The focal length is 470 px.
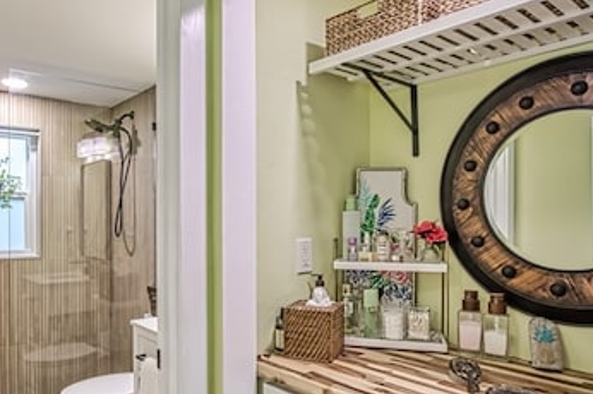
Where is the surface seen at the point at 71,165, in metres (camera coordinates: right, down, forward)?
(-1.59, -0.22, 3.17)

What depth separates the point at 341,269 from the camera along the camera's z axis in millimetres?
1676

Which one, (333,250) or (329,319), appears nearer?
(329,319)

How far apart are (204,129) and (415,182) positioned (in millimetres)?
804

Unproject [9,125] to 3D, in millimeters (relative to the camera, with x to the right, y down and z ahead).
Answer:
(-1915, -470, 2968)

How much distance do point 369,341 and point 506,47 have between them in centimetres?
99

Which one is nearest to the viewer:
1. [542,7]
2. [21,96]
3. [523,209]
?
[542,7]

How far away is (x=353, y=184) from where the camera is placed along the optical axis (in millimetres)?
1788

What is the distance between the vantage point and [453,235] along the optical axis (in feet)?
5.36

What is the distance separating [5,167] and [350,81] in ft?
7.95

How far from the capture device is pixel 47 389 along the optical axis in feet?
9.63

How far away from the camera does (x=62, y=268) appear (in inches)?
122

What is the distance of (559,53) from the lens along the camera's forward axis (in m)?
1.46

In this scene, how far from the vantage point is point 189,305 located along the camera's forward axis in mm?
1301

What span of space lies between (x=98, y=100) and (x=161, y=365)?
2369mm

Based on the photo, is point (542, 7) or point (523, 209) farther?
point (523, 209)

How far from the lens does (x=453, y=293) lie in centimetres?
163

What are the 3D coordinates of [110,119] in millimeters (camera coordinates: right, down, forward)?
(-1327, -546, 3241)

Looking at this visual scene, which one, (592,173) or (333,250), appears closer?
(592,173)

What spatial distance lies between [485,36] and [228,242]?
2.99 ft

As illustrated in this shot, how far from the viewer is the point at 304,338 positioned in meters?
1.44

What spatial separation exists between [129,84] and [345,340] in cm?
220

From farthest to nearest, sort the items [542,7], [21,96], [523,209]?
[21,96]
[523,209]
[542,7]
